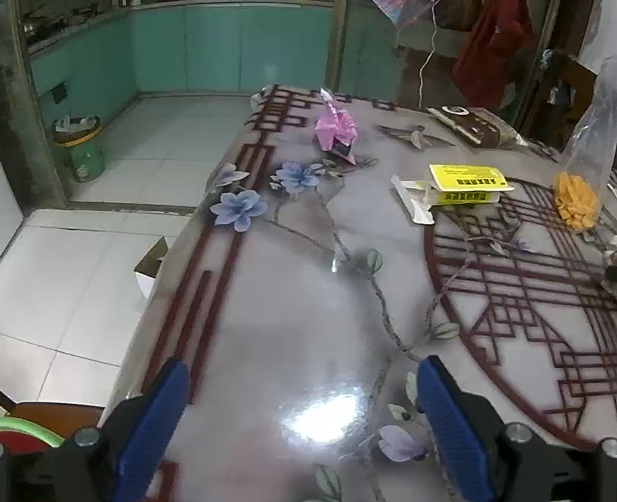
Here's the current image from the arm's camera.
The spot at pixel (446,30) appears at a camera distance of 89 cm.
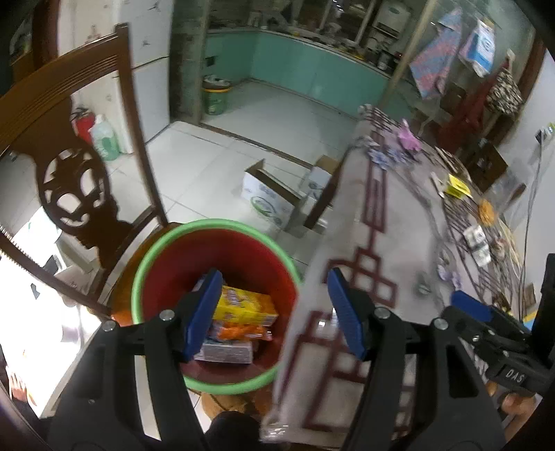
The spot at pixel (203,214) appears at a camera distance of 111 cm.
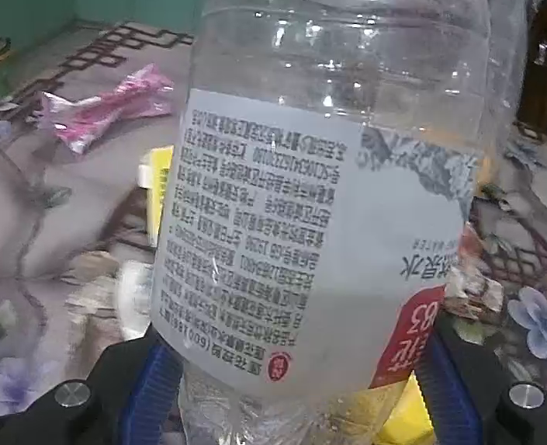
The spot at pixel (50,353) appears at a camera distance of 27 cm.
